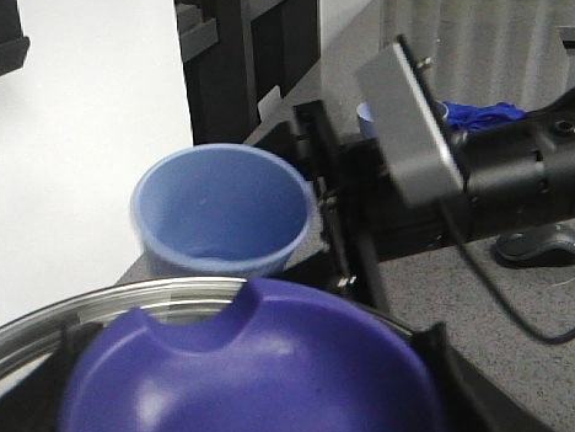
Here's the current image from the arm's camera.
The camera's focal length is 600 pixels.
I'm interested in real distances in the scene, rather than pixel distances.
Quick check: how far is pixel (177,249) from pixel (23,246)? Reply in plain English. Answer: Going straight from pixel (177,249) to pixel (23,246) covers 11.2 in.
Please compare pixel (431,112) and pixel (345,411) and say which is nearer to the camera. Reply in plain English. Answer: Comparing pixel (431,112) with pixel (345,411), the nearer to the camera is pixel (345,411).
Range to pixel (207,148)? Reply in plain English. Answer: Seen from the camera, pixel (207,148) lies at a depth of 13.0 in.
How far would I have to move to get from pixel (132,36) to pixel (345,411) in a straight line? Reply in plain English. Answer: The estimated distance from pixel (345,411) to pixel (132,36) is 26.4 in.
